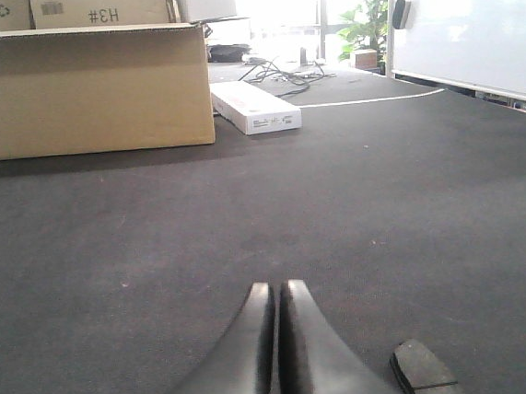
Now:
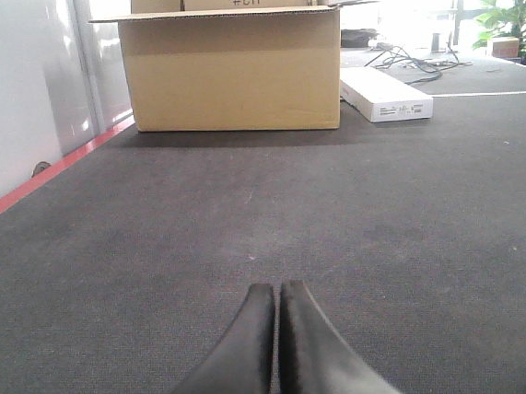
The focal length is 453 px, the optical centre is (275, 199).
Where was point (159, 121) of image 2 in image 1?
[17, 148]
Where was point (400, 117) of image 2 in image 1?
[272, 128]
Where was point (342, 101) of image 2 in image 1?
[217, 116]
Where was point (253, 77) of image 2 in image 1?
[120, 96]
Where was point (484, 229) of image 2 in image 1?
[348, 228]
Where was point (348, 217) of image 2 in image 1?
[225, 231]
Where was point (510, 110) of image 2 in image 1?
[369, 116]
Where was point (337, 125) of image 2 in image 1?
[213, 140]
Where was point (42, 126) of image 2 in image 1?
out of view
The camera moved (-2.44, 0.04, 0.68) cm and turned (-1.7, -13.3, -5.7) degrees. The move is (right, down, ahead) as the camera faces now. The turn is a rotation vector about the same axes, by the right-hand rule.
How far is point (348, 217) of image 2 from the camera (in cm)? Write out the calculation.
In image 1: (225, 231)
Lens distortion: small
Corrected for the turn = (225, 231) rotated by (1.7, 13.3, 5.7) degrees = (328, 218)
Disparity in x = 328 - 348 = -20 px
Pixels from centre = 328 - 275 = 53 px
Depth = (focal length * move right - pixels from centre * move ahead) / disparity = (453 * (-2.44) - 53 * 0.68) / (-20) = (-1105.32 - 36.04) / (-20) = -1141.36 / (-20) = 57.1 cm
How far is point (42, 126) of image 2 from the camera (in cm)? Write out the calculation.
In image 1: out of view, so can't triangulate
Estimated depth: about 86.6 cm
